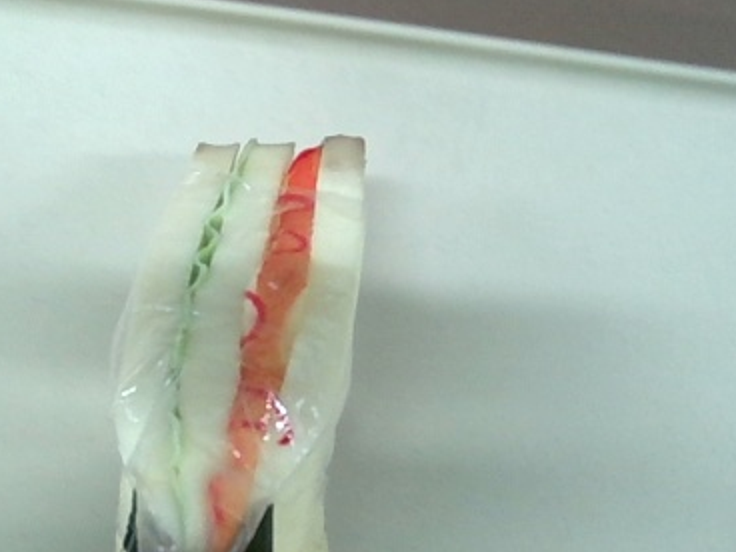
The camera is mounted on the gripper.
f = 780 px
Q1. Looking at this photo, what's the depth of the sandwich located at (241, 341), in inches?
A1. That's 5.7 inches.

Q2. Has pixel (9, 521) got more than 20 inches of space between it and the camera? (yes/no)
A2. No.

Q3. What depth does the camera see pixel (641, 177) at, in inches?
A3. The camera is 10.7 inches from pixel (641, 177).

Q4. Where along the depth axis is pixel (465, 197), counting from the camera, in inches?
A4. That's 10.3 inches.

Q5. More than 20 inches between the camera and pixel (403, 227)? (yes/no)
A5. No.

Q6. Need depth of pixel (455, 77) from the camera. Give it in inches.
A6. Maybe 10.1 inches.

